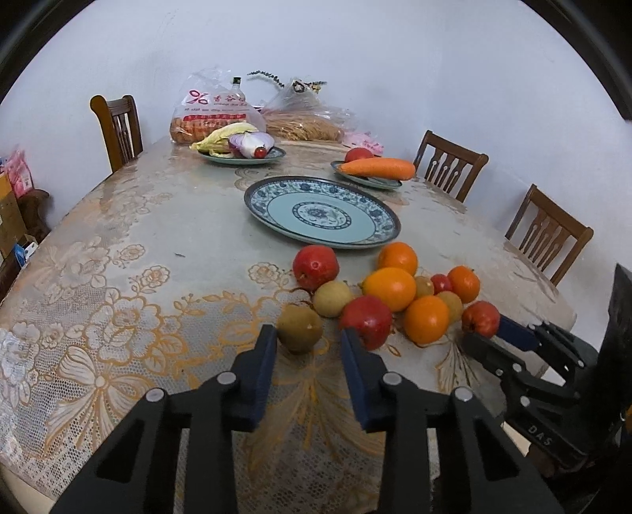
From the tomato at (260, 152) to pixel (367, 370) it is 38 centimetres.
From the lens, the red apple at (480, 318) is about 14 centimetres away.
In this image, the depth of pixel (367, 370) is roughly 8 centimetres.
The distance from the red apple at (480, 318) to the brown-green fruit at (300, 330) is 13 centimetres.
When the empty blue-patterned plate at (277, 206) and the carrot at (375, 168) are compared by distance to the camera, the closer is the empty blue-patterned plate.
When the tomato at (260, 152) and pixel (217, 199) are compared by distance to the camera, the closer is pixel (217, 199).
From where the picture was taken, the brown-green fruit at (300, 330) is about 12 centimetres away.
Looking through the camera, pixel (234, 289) is about 16 centimetres away.
